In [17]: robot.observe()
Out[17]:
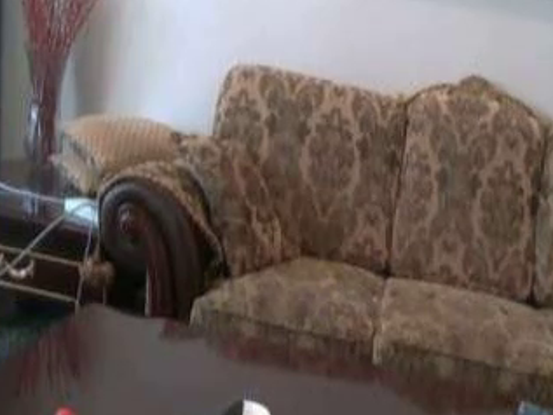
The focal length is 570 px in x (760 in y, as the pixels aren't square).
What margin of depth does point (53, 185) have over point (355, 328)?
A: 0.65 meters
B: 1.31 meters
A: 0.65 meters
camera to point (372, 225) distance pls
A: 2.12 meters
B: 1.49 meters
A: 2.12 meters
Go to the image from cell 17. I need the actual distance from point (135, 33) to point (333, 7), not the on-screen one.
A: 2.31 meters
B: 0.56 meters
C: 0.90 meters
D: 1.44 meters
C: 0.90 meters
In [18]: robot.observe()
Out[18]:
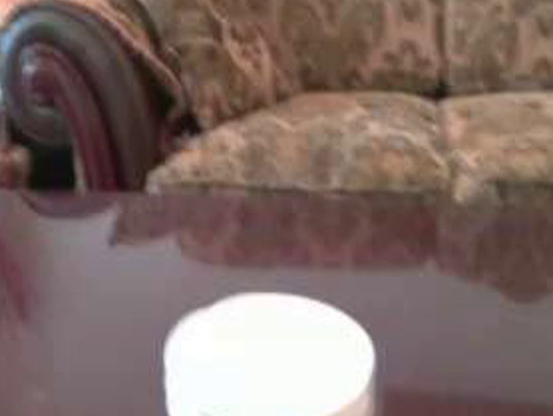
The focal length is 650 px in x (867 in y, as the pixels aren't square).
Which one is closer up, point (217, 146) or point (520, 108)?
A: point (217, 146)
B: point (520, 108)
A: point (217, 146)
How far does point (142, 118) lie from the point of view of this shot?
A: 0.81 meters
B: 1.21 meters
B: 1.21 meters
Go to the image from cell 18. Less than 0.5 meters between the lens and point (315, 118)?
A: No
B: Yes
A: No
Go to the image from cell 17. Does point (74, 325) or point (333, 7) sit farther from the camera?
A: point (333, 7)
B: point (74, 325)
A: point (333, 7)
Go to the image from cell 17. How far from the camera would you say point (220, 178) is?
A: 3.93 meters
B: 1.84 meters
B: 1.84 meters
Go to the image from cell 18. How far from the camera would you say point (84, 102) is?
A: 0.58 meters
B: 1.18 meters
B: 1.18 meters
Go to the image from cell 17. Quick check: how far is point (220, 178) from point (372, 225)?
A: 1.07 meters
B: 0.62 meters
B: 0.62 meters
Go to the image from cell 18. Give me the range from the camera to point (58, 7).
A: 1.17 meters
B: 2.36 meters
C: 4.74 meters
A: 1.17 meters
